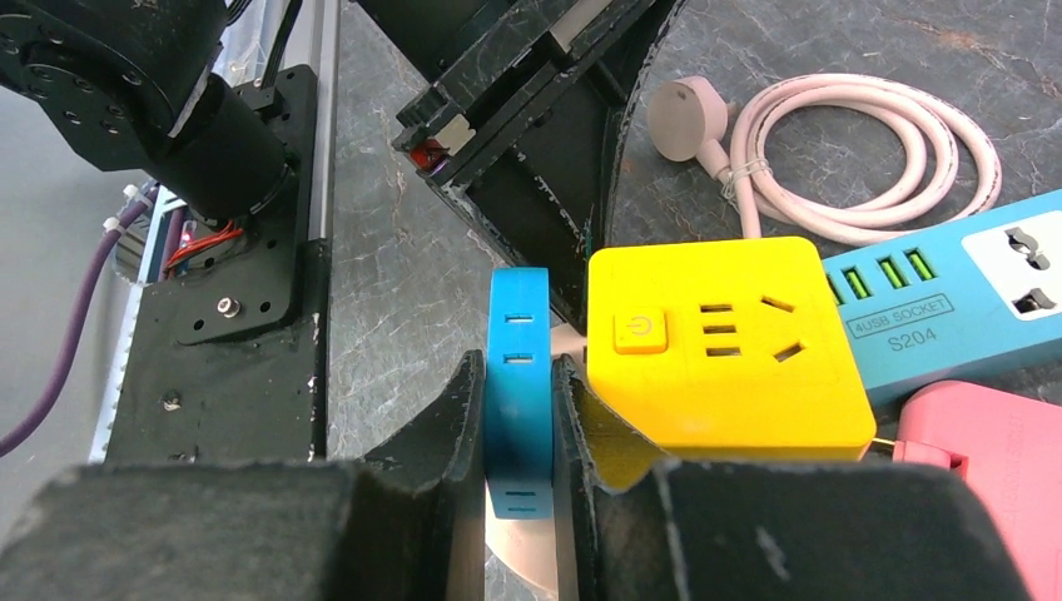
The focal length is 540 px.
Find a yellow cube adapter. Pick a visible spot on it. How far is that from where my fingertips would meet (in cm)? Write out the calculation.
Where the fingertips would meet: at (522, 363), depth ≈ 15.0 cm
Yellow cube adapter: at (714, 338), depth ≈ 12.5 cm
Ahead = object depth − fingertip depth = 12.5 − 15.0 = -2.5 cm
Right of the fingertips ≈ 4.5 cm
Down from the fingertips ≈ -0.8 cm
Distance = √(ahead² + right² + down²) = √((-2.5)² + 4.5² + (-0.8)²) = 5.2 cm
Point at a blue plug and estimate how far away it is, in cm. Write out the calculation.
Pixel: (519, 307)
Edges: (518, 267), (518, 520)
Span in the image = 520 − 267 = 253 px
Real span ≈ 6.4 cm
Distance = focal length × real span ÷ span in the image = 540 × 6.4 ÷ 253 = 13.7 cm
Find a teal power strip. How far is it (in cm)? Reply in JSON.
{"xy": [952, 288], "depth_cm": 18.0}
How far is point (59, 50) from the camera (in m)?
0.20
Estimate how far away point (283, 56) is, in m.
0.39
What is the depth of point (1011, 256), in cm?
18.0
